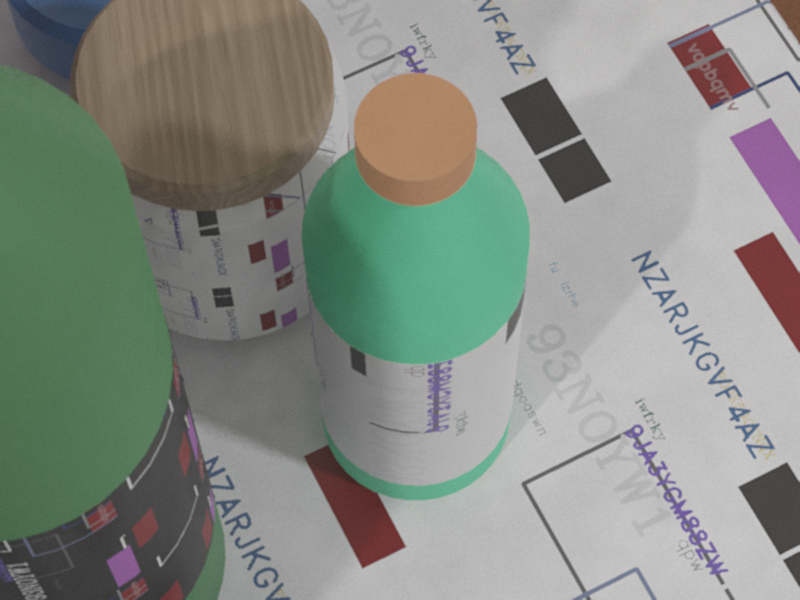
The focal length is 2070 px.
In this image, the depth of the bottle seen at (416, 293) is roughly 53.1cm.
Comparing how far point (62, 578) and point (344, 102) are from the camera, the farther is point (344, 102).
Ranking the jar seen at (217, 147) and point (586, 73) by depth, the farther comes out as point (586, 73).
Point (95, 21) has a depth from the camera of 61.2cm.
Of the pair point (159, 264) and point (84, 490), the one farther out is point (159, 264).
